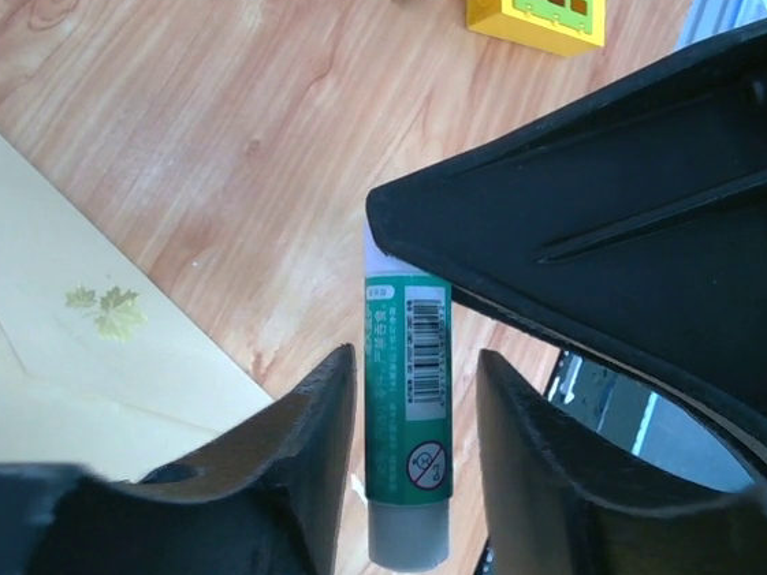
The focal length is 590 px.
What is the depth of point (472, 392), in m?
0.386
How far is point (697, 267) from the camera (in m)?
0.103
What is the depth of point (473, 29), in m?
0.366
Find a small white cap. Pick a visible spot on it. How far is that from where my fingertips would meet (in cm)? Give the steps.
Where the fingertips would meet: at (415, 360), depth ≈ 14.9 cm
Small white cap: at (408, 527), depth ≈ 12.1 cm
Forward = object depth - fingertip depth = 12.1 - 14.9 = -2.8 cm
Right of the fingertips ≈ -0.1 cm
Down from the fingertips ≈ 3.1 cm
Straight-line distance = √(forward² + right² + down²) = √((-2.8)² + (-0.1)² + 3.1²) = 4.2 cm
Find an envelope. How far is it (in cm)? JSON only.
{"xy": [17, 354], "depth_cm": 23.4}
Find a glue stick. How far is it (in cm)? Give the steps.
Position in the image: (408, 295)
Opposite edges: (406, 263), (410, 571)
Span in pixels = √((410 - 406)² + (571 - 263)²) = 308 px
Physical span ≈ 6.3 cm
Distance = focal length · physical span / span in pixels = 590 · 6.3 / 308 = 12.1 cm
